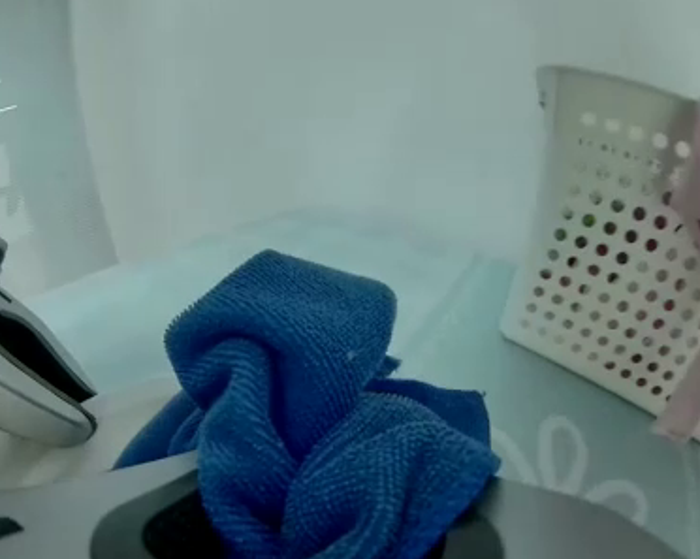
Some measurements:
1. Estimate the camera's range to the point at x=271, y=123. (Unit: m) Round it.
0.64m
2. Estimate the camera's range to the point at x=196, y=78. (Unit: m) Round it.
0.73m
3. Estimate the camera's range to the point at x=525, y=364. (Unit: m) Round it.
0.23m
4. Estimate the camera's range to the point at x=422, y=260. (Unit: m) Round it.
0.40m
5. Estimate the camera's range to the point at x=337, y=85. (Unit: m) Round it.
0.51m
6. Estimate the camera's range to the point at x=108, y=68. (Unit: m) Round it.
1.00m
